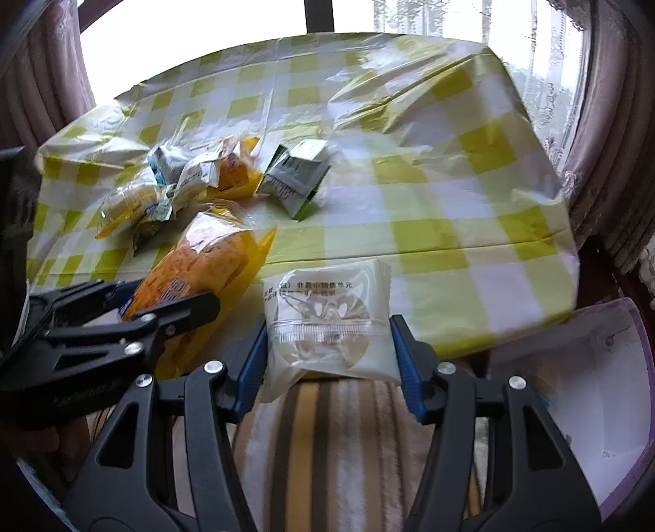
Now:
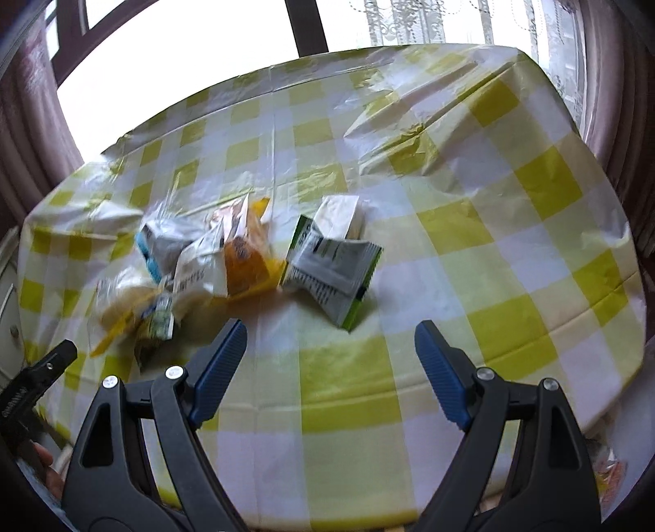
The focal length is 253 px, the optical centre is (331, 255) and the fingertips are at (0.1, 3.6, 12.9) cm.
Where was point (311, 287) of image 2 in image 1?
[277, 187]
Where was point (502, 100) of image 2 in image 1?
[459, 82]
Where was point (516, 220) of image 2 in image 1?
[453, 171]
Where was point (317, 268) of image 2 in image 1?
[283, 174]
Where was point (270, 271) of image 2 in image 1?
[250, 178]
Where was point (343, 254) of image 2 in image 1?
[302, 167]
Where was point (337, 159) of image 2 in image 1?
[319, 117]
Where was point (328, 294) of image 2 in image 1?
[288, 193]
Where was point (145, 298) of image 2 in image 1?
[151, 194]
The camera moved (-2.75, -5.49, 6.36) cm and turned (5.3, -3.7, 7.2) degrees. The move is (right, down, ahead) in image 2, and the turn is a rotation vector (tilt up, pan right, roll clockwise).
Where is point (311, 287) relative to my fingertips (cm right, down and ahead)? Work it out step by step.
Match in image 1: (277, 187)
Lens distortion: small
With the camera's turn undone = (277, 187) rotated by (-5.3, 3.7, -7.2) degrees = (288, 218)
Parallax in y = 218 − 287 = -69 px
Pixels from centre = 218 − 255 = -37 px
Depth = (focal length × move down − pixels from centre × move ahead) / parallax = (253 × (-5.49) − (-37) × 6.36) / (-69) = (-1388.97 − (-235.32)) / (-69) = -1153.65 / (-69) = 16.7 cm
Right of the camera = (x − centre x) × depth / focal length = (311 − 331) × 16.7 / 253 = -1.3 cm
Down from the camera = (y − centre y) × depth / focal length = (287 − 255) × 16.7 / 253 = 2.1 cm
Offset = (right, down, depth) − fingertips = (-1.3, 2.1, 16.7) − (0.1, 3.6, 12.9) = (-1.4, -1.5, 3.8) cm
Would closing now pinch that exact spot? no
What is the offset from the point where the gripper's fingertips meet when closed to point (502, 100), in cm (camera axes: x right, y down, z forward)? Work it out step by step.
Match in image 1: (459, 82)
Lens distortion: too large to triangulate
Depth by eye ≈ 17.6 cm
Right of the camera ≈ 17.5 cm
Down from the camera ≈ -15.9 cm
Offset = (right, down, depth) − fingertips = (17.5, -15.9, 17.6) − (0.1, 3.6, 12.9) = (17.4, -19.5, 4.7) cm
Would closing now pinch that exact spot? no
